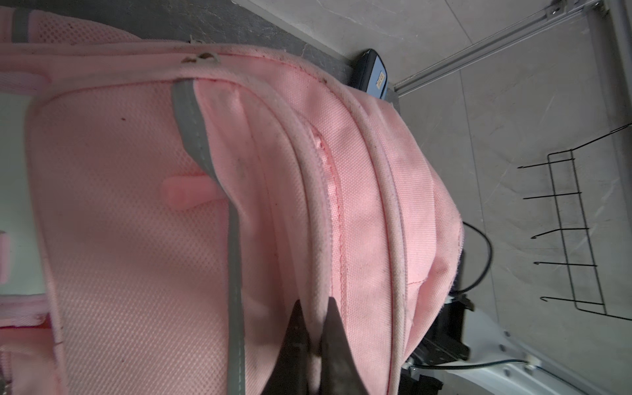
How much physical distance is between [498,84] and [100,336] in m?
0.87

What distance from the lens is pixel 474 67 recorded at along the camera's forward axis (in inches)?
25.92

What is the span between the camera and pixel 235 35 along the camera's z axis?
14.70 inches

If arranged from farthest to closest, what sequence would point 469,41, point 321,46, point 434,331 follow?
point 469,41 > point 321,46 > point 434,331

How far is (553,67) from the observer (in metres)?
0.54

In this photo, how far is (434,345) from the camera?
21.2 centimetres

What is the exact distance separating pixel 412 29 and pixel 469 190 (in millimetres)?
460

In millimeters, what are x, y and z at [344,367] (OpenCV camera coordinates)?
(8, 48, 64)

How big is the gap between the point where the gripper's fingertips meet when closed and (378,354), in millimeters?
60

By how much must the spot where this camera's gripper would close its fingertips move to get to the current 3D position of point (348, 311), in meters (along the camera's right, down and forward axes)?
(0.018, 0.009, 0.021)

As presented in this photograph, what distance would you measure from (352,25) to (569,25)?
0.51 metres

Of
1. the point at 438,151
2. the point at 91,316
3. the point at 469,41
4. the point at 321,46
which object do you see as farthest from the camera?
the point at 438,151

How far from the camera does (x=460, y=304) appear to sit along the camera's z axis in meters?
0.23

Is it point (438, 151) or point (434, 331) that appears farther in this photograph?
point (438, 151)

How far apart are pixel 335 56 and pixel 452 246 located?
52.5cm

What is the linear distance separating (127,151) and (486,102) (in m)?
0.82

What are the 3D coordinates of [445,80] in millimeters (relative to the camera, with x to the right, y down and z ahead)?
(423, -326, 716)

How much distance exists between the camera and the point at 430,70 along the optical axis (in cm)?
72.0

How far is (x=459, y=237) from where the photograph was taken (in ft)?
0.63

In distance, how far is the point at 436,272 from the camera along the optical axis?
0.17 metres

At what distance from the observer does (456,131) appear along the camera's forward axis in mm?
700

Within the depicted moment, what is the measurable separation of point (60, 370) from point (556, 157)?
83.7 cm

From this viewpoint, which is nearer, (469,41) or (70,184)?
(70,184)

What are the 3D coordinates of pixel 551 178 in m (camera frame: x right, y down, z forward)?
(0.584, -0.022, 0.544)

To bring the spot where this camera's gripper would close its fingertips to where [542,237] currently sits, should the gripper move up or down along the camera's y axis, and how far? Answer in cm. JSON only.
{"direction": "down", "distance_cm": 6.7}

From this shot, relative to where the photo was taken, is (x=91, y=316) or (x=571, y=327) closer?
(x=91, y=316)

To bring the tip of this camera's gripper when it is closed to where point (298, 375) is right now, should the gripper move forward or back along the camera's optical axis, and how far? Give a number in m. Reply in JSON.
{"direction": "back", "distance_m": 0.031}
